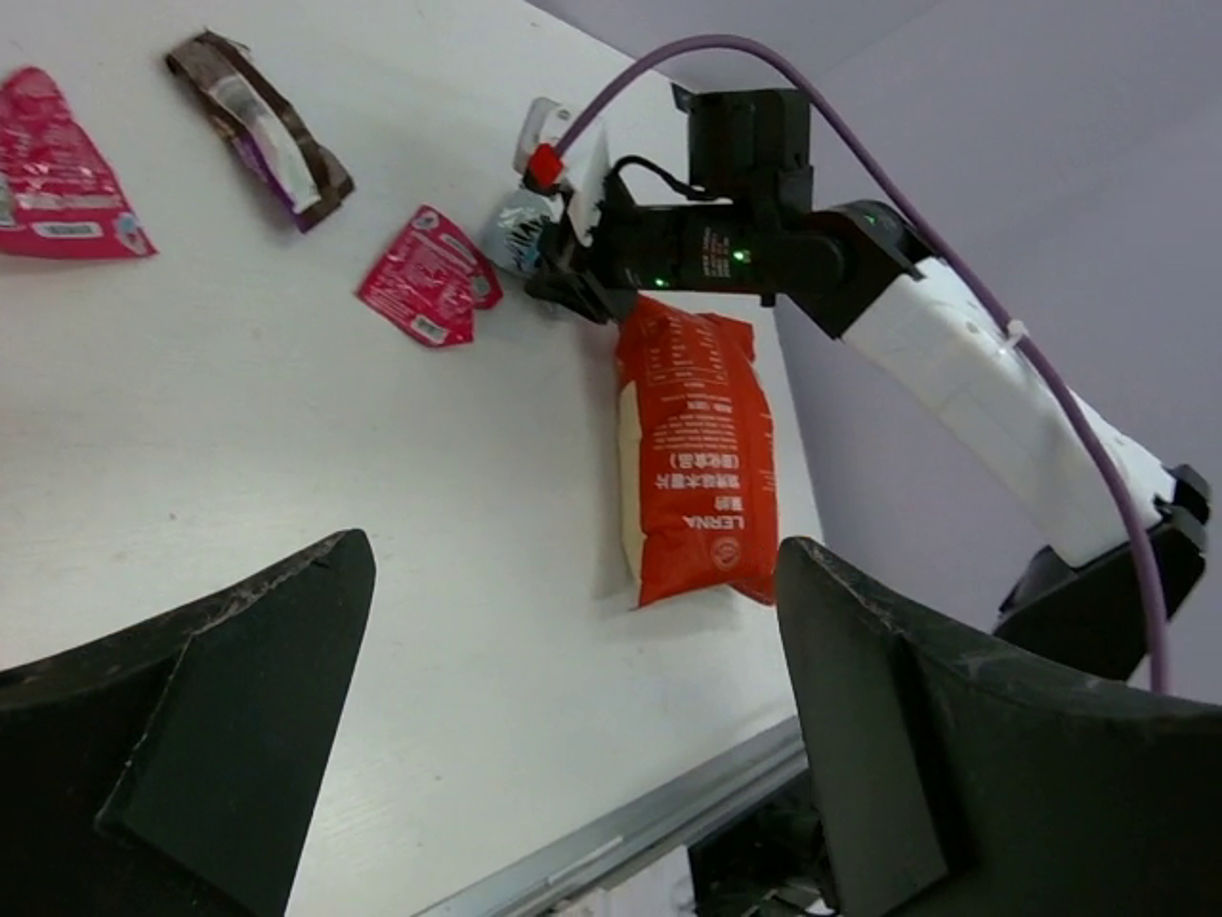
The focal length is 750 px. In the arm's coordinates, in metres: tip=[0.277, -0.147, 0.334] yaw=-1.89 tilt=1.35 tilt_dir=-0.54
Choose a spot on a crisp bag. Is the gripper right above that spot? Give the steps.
Crisp bag: at (697, 478)
Going straight down, the gripper lands at: (122, 668)
Gap right in the image ≈ 0.340 m
Gap up in the image ≈ 0.166 m
Image right, in the arm's axes = (cos(yaw), sin(yaw)) = (cos(-1.89), sin(-1.89)) = (-0.314, -0.949)
Image up, in the arm's axes = (-sin(yaw), cos(yaw)) = (0.949, -0.314)
Move = gap right · image right + gap up · image up = 0.340 · (-0.314, -0.949) + 0.166 · (0.949, -0.314) = (0.051, -0.375) m
Goal = tip + move = (0.277, -0.147) + (0.051, -0.375) = (0.328, -0.522) m
Distance to move = √(0.051² + (-0.375)²) = 0.378 m
Lined up (within 0.02 m)? 0.378 ≥ 0.02, so no
